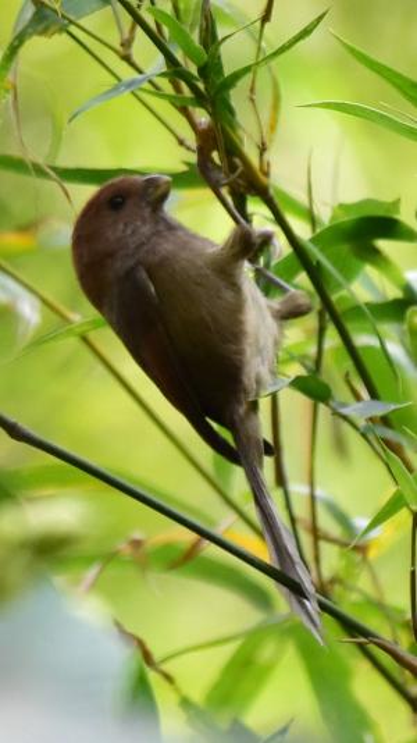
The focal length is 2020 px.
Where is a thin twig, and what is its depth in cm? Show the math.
Location: (316, 405)
Edge pixels: (307, 167), (320, 585)
Apparent span = √((320 - 307)² + (585 - 167)²) = 418 px
Actual span ≈ 9.2 cm
Depth = focal length × actual span / apparent span = 2020 × 9.2 / 418 = 44.5 cm
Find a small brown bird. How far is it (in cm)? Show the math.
Location: (193, 330)
Edge pixels: (118, 180), (319, 635)
Apparent span = √((319 - 118)² + (635 - 180)²) = 497 px
Actual span ≈ 12.7 cm
Depth = focal length × actual span / apparent span = 2020 × 12.7 / 497 = 51.6 cm
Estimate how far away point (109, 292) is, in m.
0.52
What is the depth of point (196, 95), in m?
0.41
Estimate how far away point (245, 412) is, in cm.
50.2
